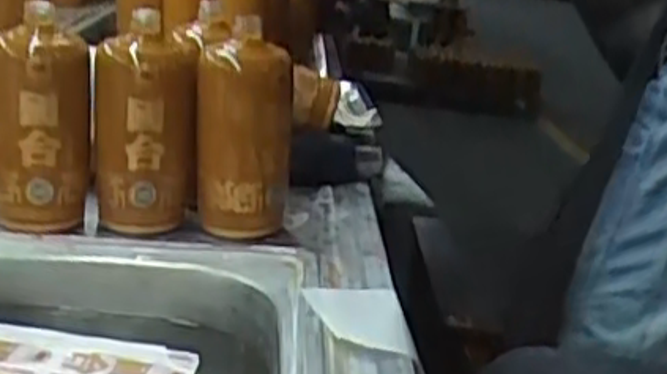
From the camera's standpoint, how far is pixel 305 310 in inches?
28.00

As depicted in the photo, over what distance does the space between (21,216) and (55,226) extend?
1.36 inches

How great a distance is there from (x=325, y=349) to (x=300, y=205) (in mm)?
340

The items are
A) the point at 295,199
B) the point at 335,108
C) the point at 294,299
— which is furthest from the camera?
the point at 335,108

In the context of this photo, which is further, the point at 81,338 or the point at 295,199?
the point at 295,199

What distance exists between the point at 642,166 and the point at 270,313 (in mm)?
839

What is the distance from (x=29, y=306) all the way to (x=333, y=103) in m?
0.583

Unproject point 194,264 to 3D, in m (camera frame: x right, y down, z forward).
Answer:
(-0.114, 0.063, 0.804)

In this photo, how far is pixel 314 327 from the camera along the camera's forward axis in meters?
0.684

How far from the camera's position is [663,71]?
130.0cm

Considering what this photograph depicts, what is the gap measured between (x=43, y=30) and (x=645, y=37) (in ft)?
3.307

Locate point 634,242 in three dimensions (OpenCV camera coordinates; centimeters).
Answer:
(44.3, 8.1, 143.4)

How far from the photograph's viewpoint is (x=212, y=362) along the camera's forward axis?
0.766m

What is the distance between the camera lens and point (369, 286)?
2.627 ft

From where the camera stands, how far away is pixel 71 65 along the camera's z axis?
77.0cm

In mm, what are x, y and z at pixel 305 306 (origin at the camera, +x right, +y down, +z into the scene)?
(-21, 88, 718)

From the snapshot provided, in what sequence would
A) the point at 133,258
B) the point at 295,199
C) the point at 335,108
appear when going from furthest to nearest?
the point at 335,108
the point at 295,199
the point at 133,258

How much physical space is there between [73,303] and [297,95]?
0.380 metres

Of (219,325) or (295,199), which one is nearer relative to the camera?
(219,325)

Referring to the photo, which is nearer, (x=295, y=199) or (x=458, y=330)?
(x=295, y=199)

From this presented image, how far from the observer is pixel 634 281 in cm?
142.2

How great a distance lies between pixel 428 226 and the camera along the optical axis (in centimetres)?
282.8

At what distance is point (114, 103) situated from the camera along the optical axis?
782 millimetres
